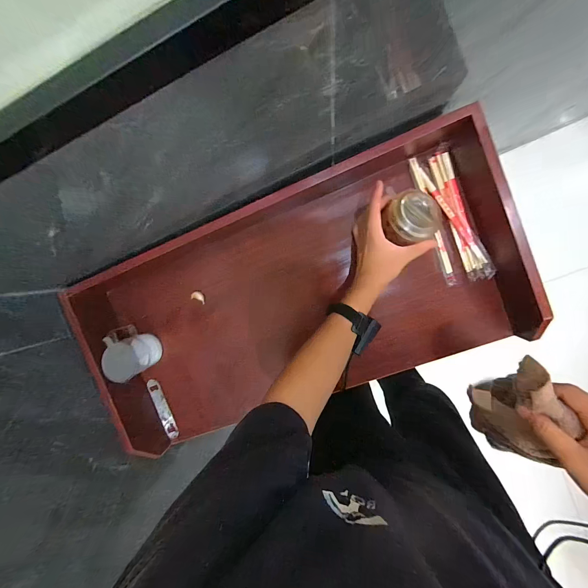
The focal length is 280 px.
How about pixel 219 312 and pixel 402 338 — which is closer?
pixel 402 338

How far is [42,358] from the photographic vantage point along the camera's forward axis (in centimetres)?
52.2

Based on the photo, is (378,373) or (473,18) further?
(473,18)

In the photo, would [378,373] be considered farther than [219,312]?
No

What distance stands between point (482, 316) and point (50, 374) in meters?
0.832

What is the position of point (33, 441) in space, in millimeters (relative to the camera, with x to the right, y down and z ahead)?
(-454, 257, 487)

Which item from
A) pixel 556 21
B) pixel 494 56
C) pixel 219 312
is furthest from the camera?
pixel 494 56

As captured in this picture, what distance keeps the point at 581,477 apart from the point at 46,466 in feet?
2.548

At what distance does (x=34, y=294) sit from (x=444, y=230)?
718 mm

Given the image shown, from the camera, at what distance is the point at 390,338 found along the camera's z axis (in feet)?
1.905

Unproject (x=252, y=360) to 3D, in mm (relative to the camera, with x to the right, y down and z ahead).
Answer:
(-101, 161, 675)

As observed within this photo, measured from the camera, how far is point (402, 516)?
28.9 centimetres

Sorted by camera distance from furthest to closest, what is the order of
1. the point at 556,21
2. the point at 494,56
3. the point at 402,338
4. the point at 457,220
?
the point at 494,56, the point at 556,21, the point at 402,338, the point at 457,220

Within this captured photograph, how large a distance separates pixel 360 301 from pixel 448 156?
0.321 m

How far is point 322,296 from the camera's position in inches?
24.92

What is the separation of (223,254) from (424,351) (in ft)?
1.547

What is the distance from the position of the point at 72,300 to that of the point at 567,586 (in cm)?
109.0

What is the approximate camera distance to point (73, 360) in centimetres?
61.2

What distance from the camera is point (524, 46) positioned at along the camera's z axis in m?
1.161

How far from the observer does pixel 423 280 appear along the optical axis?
554 millimetres

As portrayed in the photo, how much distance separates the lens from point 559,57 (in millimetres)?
1122

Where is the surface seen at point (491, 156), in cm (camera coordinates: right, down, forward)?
(30.4, -21.1, 42.9)

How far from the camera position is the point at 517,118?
128.5 cm
